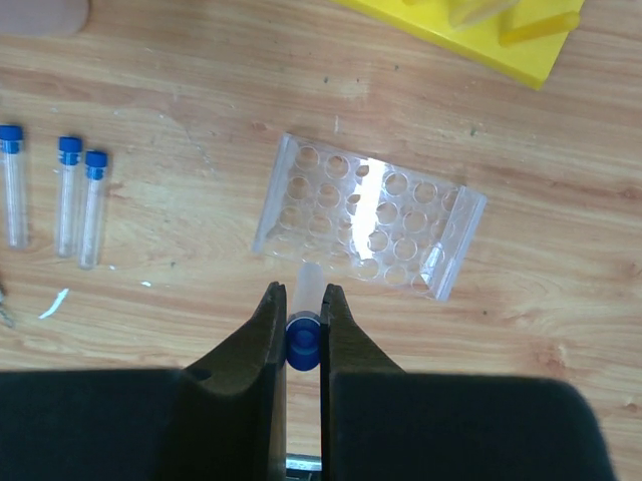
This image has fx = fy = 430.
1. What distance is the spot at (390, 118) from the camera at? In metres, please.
0.283 m
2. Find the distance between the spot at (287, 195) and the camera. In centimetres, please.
29.6 cm
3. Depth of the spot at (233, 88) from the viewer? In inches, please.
10.9 in
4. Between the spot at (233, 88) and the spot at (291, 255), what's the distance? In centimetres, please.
11.8 cm
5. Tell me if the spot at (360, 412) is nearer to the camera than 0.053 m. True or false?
true
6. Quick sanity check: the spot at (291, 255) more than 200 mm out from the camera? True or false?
true
